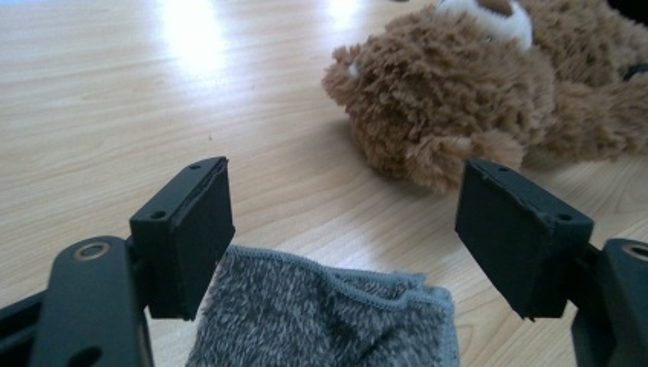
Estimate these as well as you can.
the spot at (586, 279) camera distance (centimeters) = 6.9
measured depth of the spot at (162, 61) (centimeters) = 32.7
the spot at (605, 205) range from camera (centimeters) = 27.2
the spot at (359, 104) camera depth (centimeters) = 24.1
depth reading for the spot at (401, 228) (centimeters) = 23.2
far object the spot at (619, 246) vs the spot at (301, 285) = spot at (301, 285)
the spot at (162, 61) to the spot at (619, 246) straight line (centimeters) = 36.6
dist the spot at (586, 279) to the spot at (401, 228) (centimeters) = 16.3
